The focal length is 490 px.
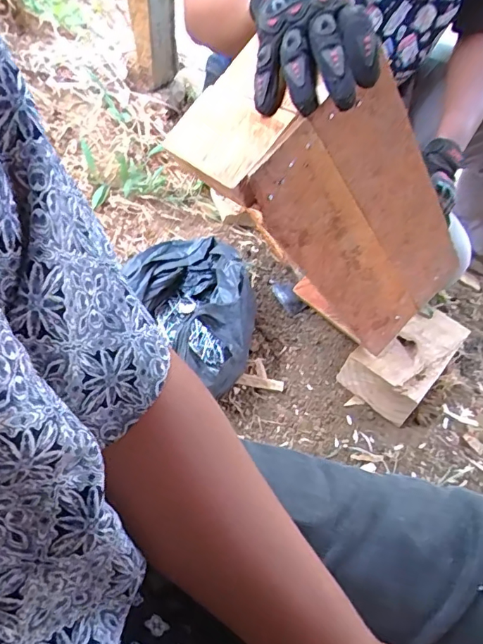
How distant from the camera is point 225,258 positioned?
0.737 m

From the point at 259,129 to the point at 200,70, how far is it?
113.0 cm

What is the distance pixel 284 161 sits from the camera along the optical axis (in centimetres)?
47.1

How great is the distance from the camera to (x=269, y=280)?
37.54 inches

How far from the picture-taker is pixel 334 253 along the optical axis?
57.9cm

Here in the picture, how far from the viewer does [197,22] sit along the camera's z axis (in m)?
0.791

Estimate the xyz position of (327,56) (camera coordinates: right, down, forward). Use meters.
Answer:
(0.083, -0.256, 0.477)

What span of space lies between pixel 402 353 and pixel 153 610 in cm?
65.1

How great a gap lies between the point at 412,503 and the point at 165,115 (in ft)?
3.408

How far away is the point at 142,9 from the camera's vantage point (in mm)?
1055

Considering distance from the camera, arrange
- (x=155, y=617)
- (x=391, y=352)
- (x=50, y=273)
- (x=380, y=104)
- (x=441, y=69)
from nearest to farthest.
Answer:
(x=50, y=273) → (x=155, y=617) → (x=380, y=104) → (x=391, y=352) → (x=441, y=69)

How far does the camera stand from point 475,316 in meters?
1.187

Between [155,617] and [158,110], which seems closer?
[155,617]

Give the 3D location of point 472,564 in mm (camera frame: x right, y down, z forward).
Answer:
(157, 165, 337)

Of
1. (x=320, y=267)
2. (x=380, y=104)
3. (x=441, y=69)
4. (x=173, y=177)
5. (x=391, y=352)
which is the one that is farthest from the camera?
(x=441, y=69)

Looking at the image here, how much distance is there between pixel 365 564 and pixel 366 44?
449 millimetres

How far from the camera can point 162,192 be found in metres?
0.991

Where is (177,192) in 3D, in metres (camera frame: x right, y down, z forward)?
(-0.129, -0.264, 1.006)

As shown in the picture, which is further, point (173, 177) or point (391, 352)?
point (173, 177)

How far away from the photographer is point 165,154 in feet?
3.430

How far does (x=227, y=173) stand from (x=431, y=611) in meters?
0.393

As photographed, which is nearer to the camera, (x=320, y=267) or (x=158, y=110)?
(x=320, y=267)

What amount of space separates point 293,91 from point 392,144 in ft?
0.455
